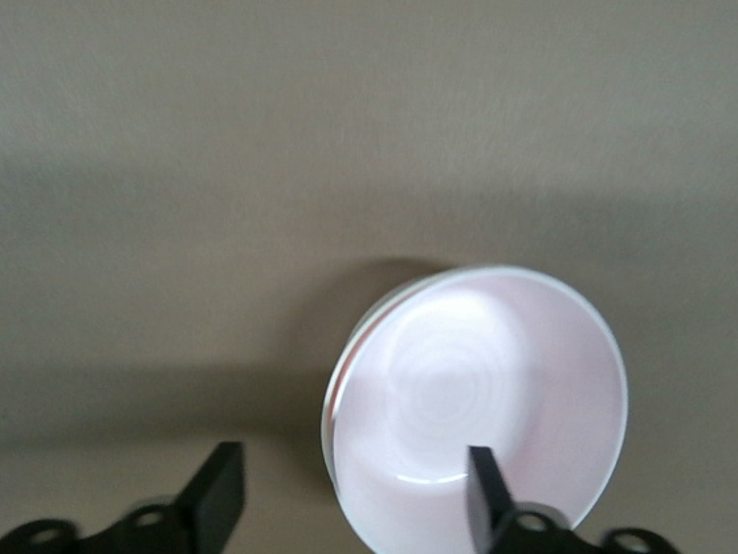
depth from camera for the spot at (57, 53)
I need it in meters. Depth: 0.186 meters.
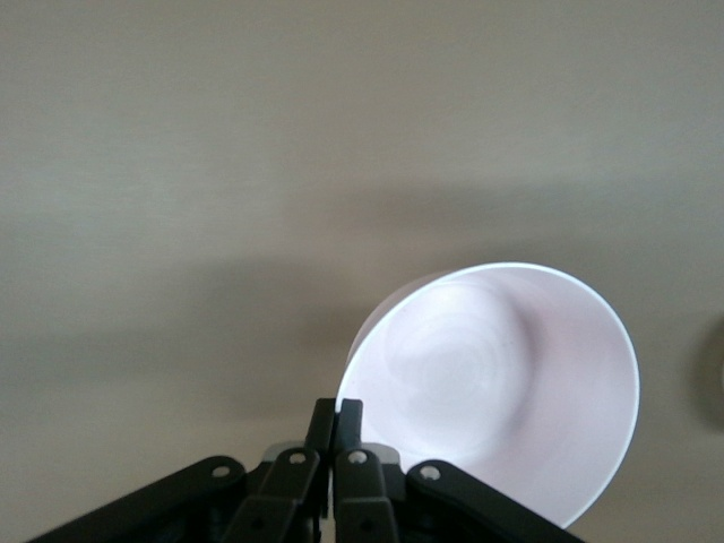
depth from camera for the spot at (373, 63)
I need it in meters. Depth: 0.299 meters.
